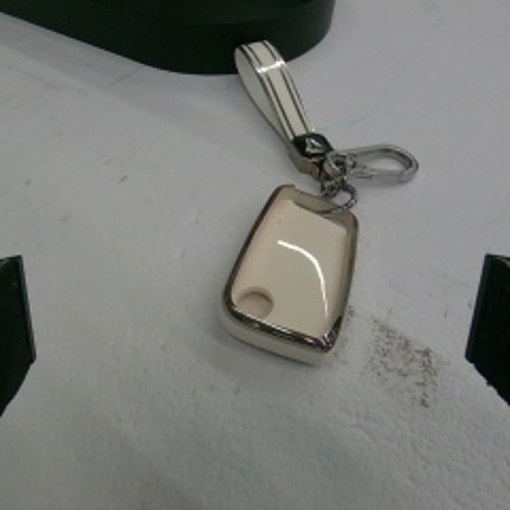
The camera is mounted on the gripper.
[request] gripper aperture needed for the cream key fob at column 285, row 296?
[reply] The estimated width of the cream key fob at column 285, row 296 is 3.9cm.
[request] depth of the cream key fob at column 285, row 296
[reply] The range from the camera to the cream key fob at column 285, row 296 is 15.9cm.
